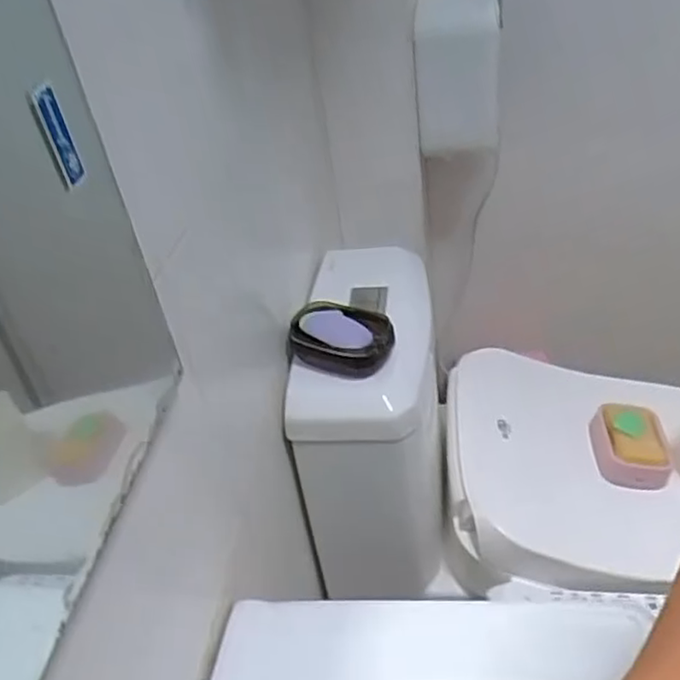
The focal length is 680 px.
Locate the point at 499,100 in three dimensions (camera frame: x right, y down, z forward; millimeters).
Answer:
(274, -412, 1174)

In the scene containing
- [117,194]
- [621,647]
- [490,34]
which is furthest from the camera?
[117,194]

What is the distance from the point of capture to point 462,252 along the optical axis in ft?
4.44

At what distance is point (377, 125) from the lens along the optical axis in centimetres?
103.1

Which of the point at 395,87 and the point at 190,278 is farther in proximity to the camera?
the point at 190,278

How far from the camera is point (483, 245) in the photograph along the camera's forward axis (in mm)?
1367

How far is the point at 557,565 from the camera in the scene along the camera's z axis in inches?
32.39

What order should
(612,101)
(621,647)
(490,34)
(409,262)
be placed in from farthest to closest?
(612,101), (490,34), (409,262), (621,647)

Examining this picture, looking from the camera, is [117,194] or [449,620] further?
[117,194]

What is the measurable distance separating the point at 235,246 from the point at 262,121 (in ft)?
1.09

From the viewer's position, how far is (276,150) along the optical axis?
39.58 inches

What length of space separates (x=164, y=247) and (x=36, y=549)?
0.54 m

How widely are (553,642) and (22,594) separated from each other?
18.25 inches

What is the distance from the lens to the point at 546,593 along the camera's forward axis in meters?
0.82

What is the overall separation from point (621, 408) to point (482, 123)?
54.7cm

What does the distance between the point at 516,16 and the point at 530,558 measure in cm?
77.5

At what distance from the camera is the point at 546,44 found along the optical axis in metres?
1.13

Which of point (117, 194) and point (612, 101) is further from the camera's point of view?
point (612, 101)

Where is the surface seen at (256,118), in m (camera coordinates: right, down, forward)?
(-0.113, -0.299, 0.922)

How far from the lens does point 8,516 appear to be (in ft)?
3.44

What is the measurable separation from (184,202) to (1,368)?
2.943ft

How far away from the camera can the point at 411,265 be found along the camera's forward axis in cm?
89.2

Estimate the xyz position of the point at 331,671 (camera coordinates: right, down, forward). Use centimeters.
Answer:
(-0.7, 25.3, 52.1)
